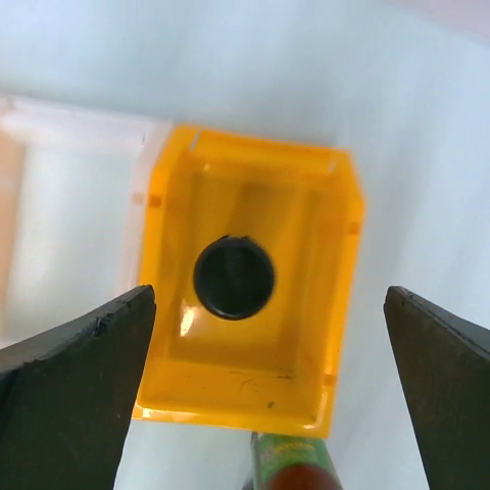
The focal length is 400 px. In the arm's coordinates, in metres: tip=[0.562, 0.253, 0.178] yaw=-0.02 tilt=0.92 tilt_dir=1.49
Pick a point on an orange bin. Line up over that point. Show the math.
Orange bin: at (252, 222)
Spot straight below the gripper: (262, 285)
Offset right in the image ≈ -0.002 m
Offset up in the image ≈ 0.041 m
Image right, in the arm's axes = (cos(yaw), sin(yaw)) = (cos(-0.02), sin(-0.02)) = (1.000, -0.020)
Image up, in the arm's axes = (-sin(yaw), cos(yaw)) = (0.020, 1.000)
Move = offset right × image right + offset up × image up = -0.002 × (1.000, -0.020) + 0.041 × (0.020, 1.000) = (-0.001, 0.041) m
Target = tip + move = (0.562, 0.253) + (-0.001, 0.041) = (0.561, 0.294) m
Length of the move = √((-0.001)² + 0.041²) = 0.041 m
Lined up already (within 0.02 m)? 0.041 ≥ 0.02, so no
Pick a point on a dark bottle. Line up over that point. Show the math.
Dark bottle: at (289, 463)
Spot straight below the gripper: (262, 285)
Offset right in the image ≈ 0.016 m
Offset up in the image ≈ -0.106 m
Image right, in the arm's axes = (cos(yaw), sin(yaw)) = (cos(-0.02), sin(-0.02)) = (1.000, -0.020)
Image up, in the arm's axes = (-sin(yaw), cos(yaw)) = (0.020, 1.000)
Move = offset right × image right + offset up × image up = 0.016 × (1.000, -0.020) + (-0.106) × (0.020, 1.000) = (0.014, -0.106) m
Target = tip + move = (0.562, 0.253) + (0.014, -0.106) = (0.576, 0.147) m
Length of the move = √(0.014² + (-0.106)²) = 0.107 m
Lined up already (within 0.02 m)? 0.107 ≥ 0.02, so no
